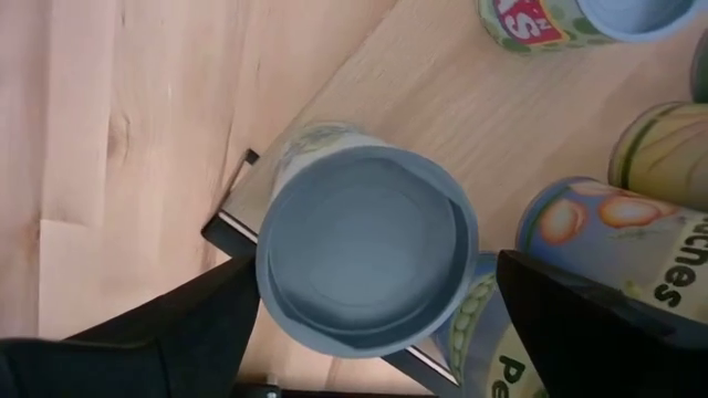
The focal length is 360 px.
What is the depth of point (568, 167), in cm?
20.2
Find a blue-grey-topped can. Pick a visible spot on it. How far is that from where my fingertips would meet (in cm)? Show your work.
Where the fingertips would meet: at (387, 263), depth ≈ 10.9 cm
Blue-grey-topped can: at (365, 250), depth ≈ 10.6 cm
Ahead = object depth − fingertip depth = 10.6 − 10.9 = -0.3 cm
Right of the fingertips ≈ -0.7 cm
Down from the fingertips ≈ -0.4 cm
Total distance = √(ahead² + right² + down²) = √((-0.3)² + (-0.7)² + (-0.4)²) = 0.9 cm
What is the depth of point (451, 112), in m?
0.180
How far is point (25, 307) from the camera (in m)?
0.309
